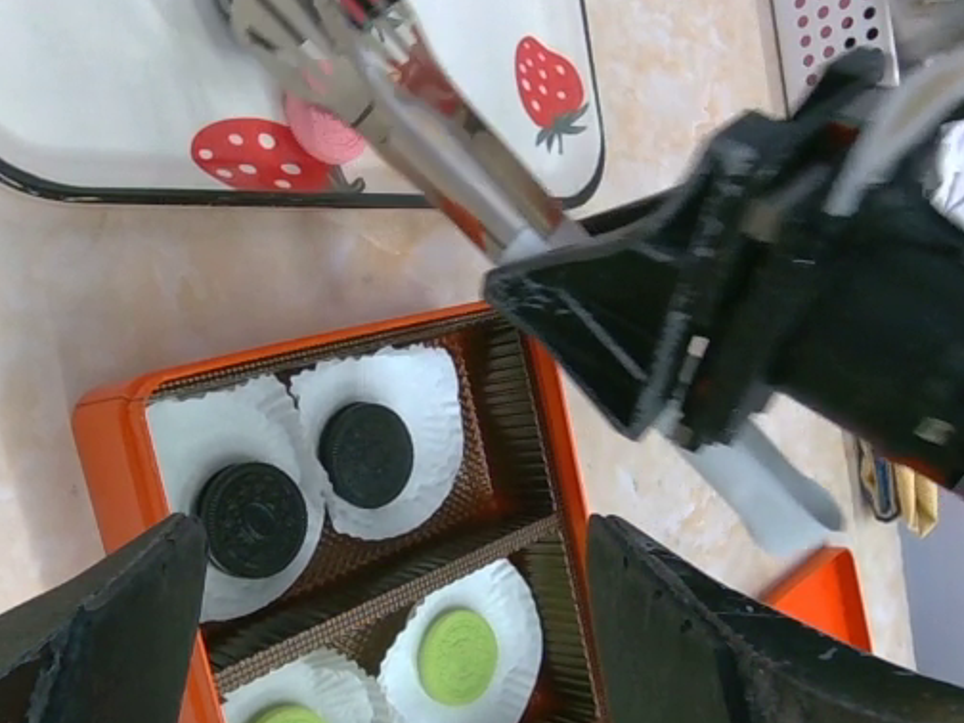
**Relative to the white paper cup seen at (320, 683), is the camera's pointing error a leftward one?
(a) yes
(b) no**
b

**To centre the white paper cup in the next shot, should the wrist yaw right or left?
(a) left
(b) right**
a

